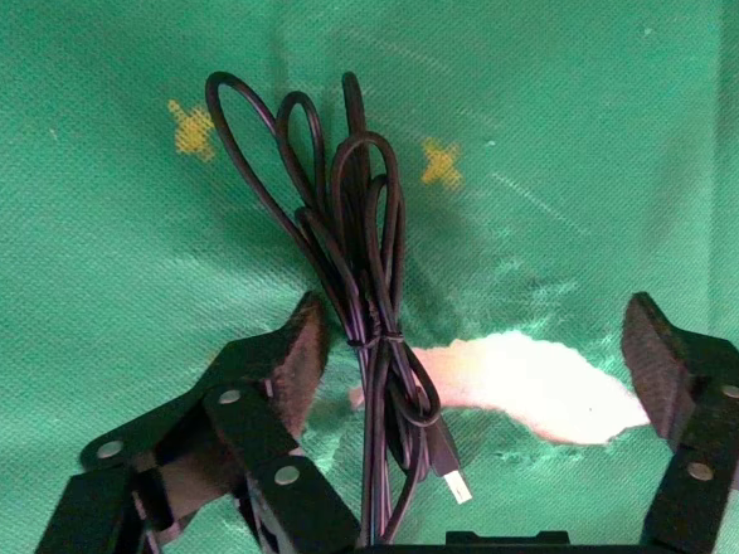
measured depth of pixel x=730, y=159: 6.6 inches
sensor-to-USB plug at pixel x=457, y=484 distance: 6.6 inches
distance from pixel x=321, y=414 to pixel x=730, y=159: 6.1 inches
